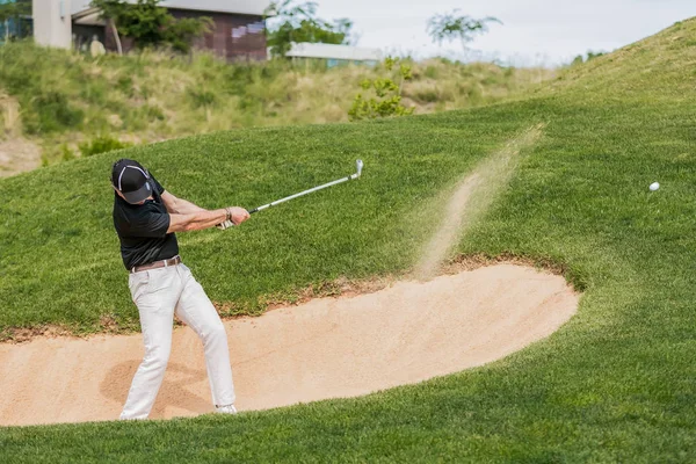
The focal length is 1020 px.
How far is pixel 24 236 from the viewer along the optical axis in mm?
17172

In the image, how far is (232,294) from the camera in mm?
13961

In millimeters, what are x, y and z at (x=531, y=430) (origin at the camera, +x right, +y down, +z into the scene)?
(1333, 1442, 7426)

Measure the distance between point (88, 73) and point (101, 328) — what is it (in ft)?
82.0

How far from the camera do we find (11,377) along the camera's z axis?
12570mm

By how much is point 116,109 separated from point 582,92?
18.3m

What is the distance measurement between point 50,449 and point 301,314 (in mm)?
5744

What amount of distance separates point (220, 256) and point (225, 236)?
82 cm

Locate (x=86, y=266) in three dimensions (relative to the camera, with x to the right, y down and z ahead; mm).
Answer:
(-3949, 517, 15461)

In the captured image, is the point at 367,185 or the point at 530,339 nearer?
the point at 530,339

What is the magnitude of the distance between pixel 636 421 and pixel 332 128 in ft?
47.7

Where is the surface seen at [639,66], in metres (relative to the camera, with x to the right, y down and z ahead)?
(7.06, -4.00, 24.78)

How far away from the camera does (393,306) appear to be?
43.4 ft

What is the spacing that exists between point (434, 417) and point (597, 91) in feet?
55.1

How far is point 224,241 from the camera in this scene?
51.5 feet

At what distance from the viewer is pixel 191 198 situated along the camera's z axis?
17578 mm

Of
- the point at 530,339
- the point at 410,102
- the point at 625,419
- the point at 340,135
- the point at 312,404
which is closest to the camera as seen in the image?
the point at 625,419

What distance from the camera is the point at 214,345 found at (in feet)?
32.9

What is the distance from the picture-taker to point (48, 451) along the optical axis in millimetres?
7898

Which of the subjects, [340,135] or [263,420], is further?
[340,135]

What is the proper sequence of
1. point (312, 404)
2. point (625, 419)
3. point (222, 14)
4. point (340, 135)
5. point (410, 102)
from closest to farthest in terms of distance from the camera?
1. point (625, 419)
2. point (312, 404)
3. point (340, 135)
4. point (410, 102)
5. point (222, 14)

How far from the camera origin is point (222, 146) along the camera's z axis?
20250mm
